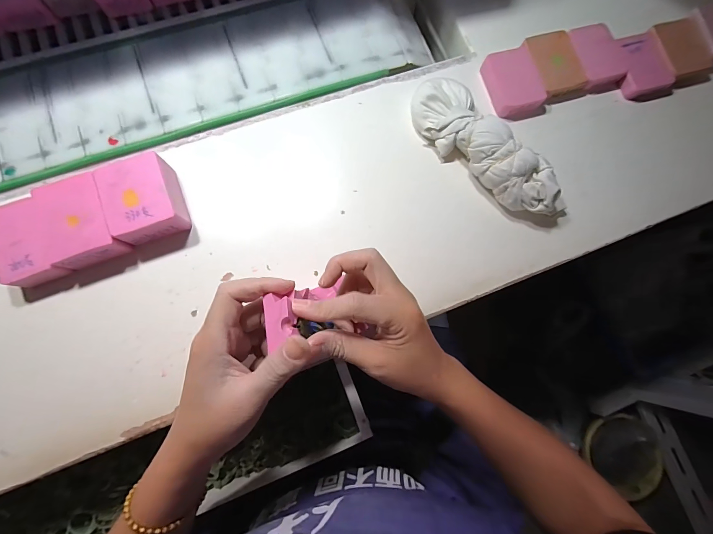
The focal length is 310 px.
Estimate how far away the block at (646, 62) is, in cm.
36.4
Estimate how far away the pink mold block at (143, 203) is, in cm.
28.7
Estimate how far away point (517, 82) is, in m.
0.34
